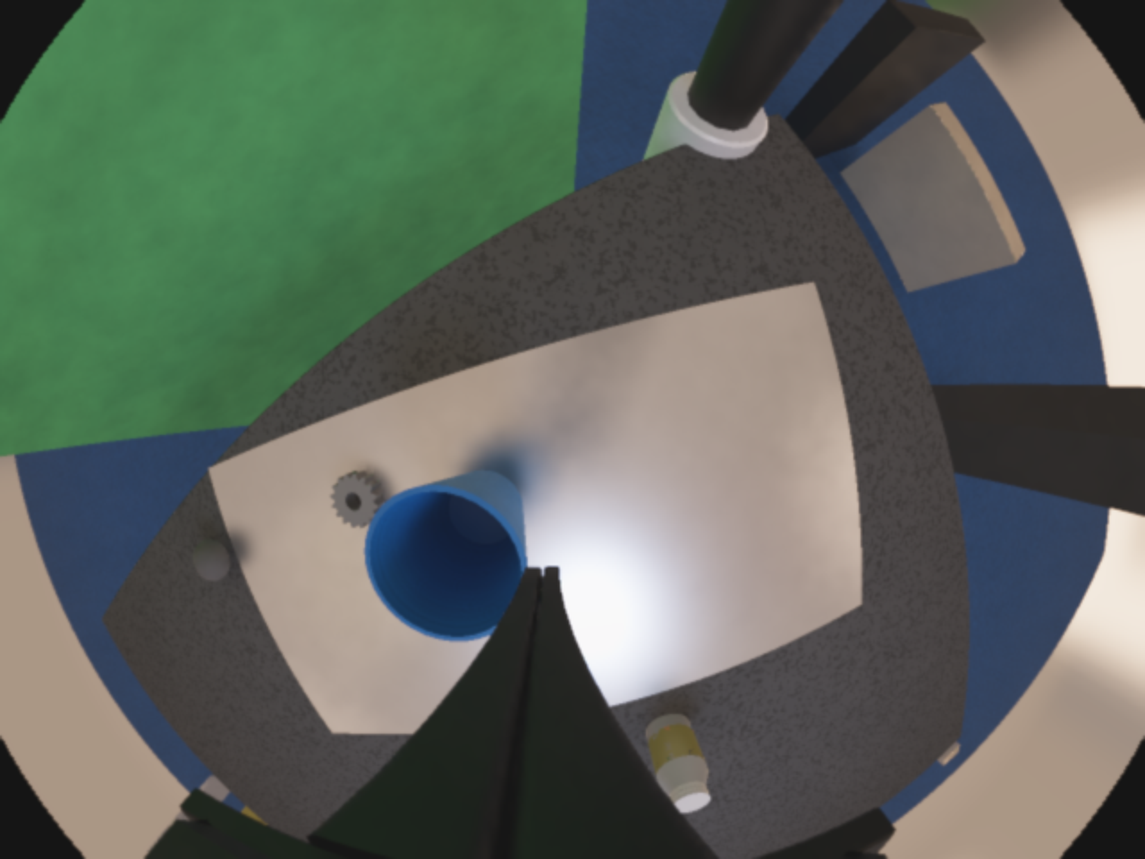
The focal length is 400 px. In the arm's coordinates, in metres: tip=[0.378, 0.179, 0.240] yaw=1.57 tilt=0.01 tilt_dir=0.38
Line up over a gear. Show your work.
Gear: at (349, 500)
Spot straight below the gripper: (552, 490)
Gap right in the image ≈ -0.153 m
Gap up in the image ≈ -0.003 m
Image right, in the arm's axes = (cos(yaw), sin(yaw)) = (cos(1.57), sin(1.57)) = (0.001, 1.000)
Image up, in the arm's axes = (-sin(yaw), cos(yaw)) = (-1.000, 0.001)
Move = gap right × image right + gap up × image up = -0.153 × (0.001, 1.000) + (-0.003) × (-1.000, 0.001) = (0.003, -0.153) m
New position = tip + move = (0.378, 0.179) + (0.003, -0.153) = (0.381, 0.026) m
Length of the move = √(0.003² + (-0.153)²) = 0.153 m
Lined up already (within 0.02 m)? 0.153 ≥ 0.02, so no
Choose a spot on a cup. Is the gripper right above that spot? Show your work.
Cup: at (449, 555)
Spot straight below the gripper: (552, 490)
Gap right in the image ≈ -0.068 m
Gap up in the image ≈ -0.034 m
Image right, in the arm's axes = (cos(yaw), sin(yaw)) = (cos(1.57), sin(1.57)) = (0.001, 1.000)
Image up, in the arm's axes = (-sin(yaw), cos(yaw)) = (-1.000, 0.001)
Move = gap right × image right + gap up × image up = -0.068 × (0.001, 1.000) + (-0.034) × (-1.000, 0.001) = (0.034, -0.068) m
New position = tip + move = (0.378, 0.179) + (0.034, -0.068) = (0.412, 0.111) m
Length of the move = √(0.034² + (-0.068)²) = 0.076 m
Lined up (within 0.02 m)? 0.076 ≥ 0.02, so no
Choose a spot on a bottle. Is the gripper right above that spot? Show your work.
Bottle: at (678, 761)
Spot straight below the gripper: (552, 490)
Gap right in the image ≈ 0.090 m
Gap up in the image ≈ -0.226 m
Image right, in the arm's axes = (cos(yaw), sin(yaw)) = (cos(1.57), sin(1.57)) = (0.001, 1.000)
Image up, in the arm's axes = (-sin(yaw), cos(yaw)) = (-1.000, 0.001)
Move = gap right × image right + gap up × image up = 0.090 × (0.001, 1.000) + (-0.226) × (-1.000, 0.001) = (0.226, 0.090) m
New position = tip + move = (0.378, 0.179) + (0.226, 0.090) = (0.604, 0.269) m
Length of the move = √(0.226² + 0.090²) = 0.243 m
Lined up (within 0.02 m)? 0.243 ≥ 0.02, so no
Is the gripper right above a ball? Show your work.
Ball: at (212, 561)
Spot straight below the gripper: (552, 490)
Gap right in the image ≈ -0.315 m
Gap up in the image ≈ -0.061 m
Image right, in the arm's axes = (cos(yaw), sin(yaw)) = (cos(1.57), sin(1.57)) = (0.001, 1.000)
Image up, in the arm's axes = (-sin(yaw), cos(yaw)) = (-1.000, 0.001)
Move = gap right × image right + gap up × image up = -0.315 × (0.001, 1.000) + (-0.061) × (-1.000, 0.001) = (0.061, -0.315) m
New position = tip + move = (0.378, 0.179) + (0.061, -0.315) = (0.439, -0.136) m
Length of the move = √(0.061² + (-0.315)²) = 0.321 m
Lined up (within 0.02 m)? 0.321 ≥ 0.02, so no
